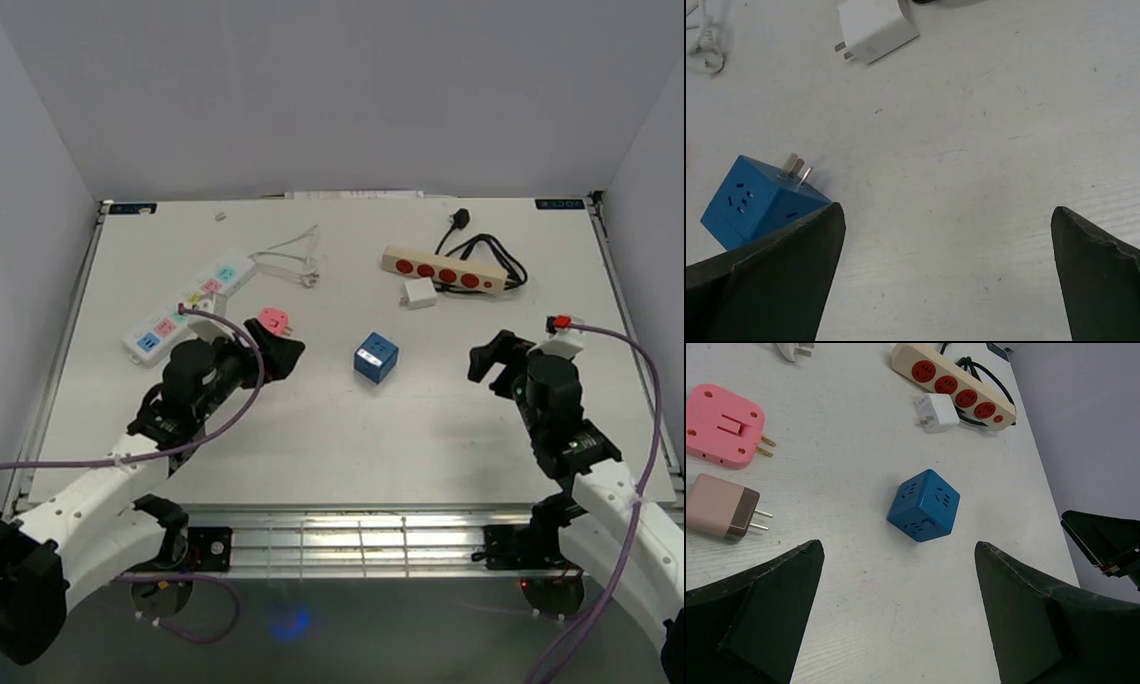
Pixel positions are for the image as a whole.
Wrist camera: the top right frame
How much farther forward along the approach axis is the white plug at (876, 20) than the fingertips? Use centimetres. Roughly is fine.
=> ~21 centimeters
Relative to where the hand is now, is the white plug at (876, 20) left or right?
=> left
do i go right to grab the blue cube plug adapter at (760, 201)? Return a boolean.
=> false
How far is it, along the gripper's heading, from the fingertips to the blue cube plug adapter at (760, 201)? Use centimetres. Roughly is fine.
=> ~7 centimeters
